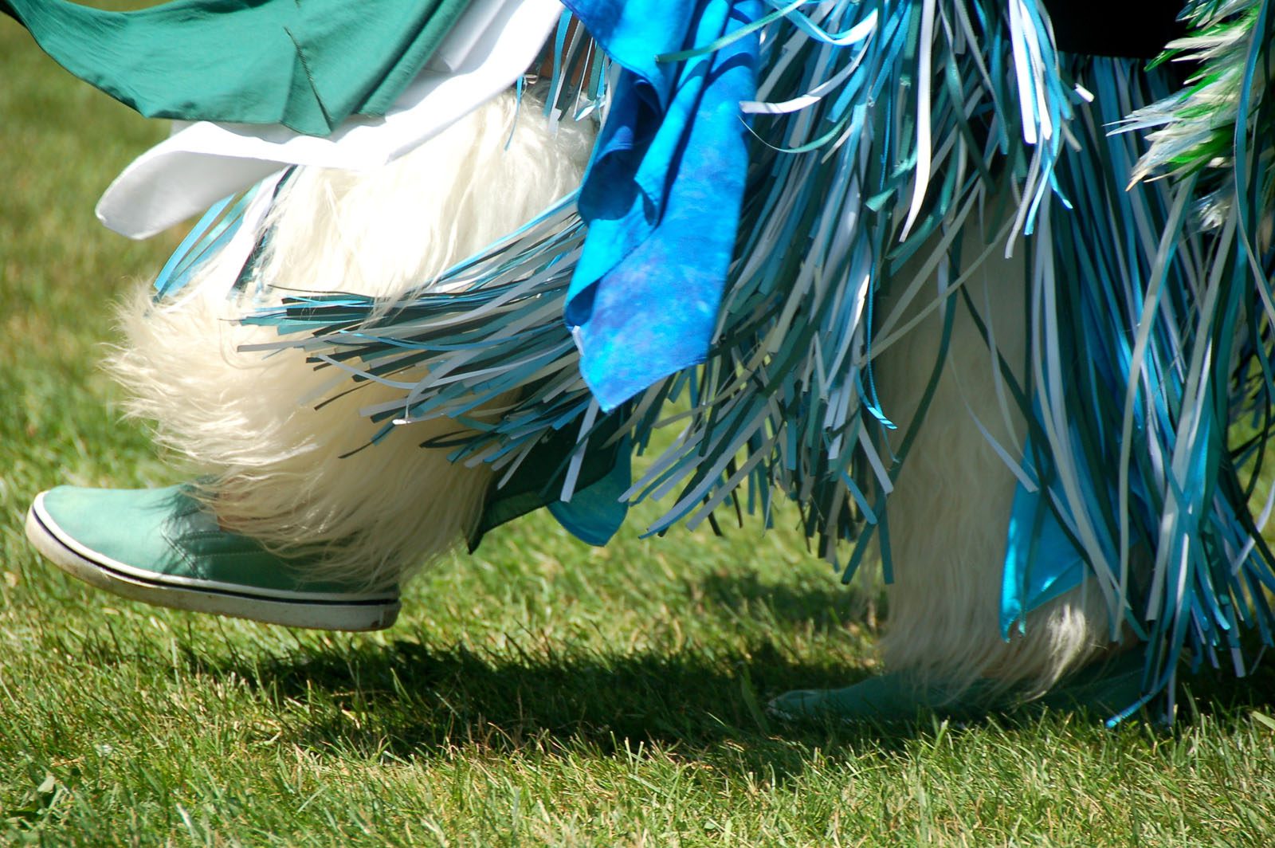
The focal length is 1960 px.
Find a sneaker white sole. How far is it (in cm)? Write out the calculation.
Location: (201, 594)
Opposite edges: (27, 535), (389, 625)
Size in the image = √((389 − 27)² + (625 − 535)²) = 373 px
Real size ≈ 28.1 cm
Depth = focal length × real size / size in the image = 1960 × 28.1 / 373 = 147.7 cm
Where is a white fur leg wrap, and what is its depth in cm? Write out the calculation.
Location: (287, 393)
Opposite edges: (229, 527), (505, 95)
Size in the image = √((505 − 229)² + (527 − 95)²) = 513 px
Real size ≈ 36.3 cm
Depth = focal length × real size / size in the image = 1960 × 36.3 / 513 = 138.7 cm
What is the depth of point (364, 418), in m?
1.389
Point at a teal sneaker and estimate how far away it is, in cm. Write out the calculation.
Location: (190, 560)
Opposite edges: (29, 512), (392, 622)
Size in the image = √((392 − 29)² + (622 − 512)²) = 379 px
Real size ≈ 28.5 cm
Depth = focal length × real size / size in the image = 1960 × 28.5 / 379 = 147.4 cm
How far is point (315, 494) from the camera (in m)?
1.409
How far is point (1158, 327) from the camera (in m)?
1.389
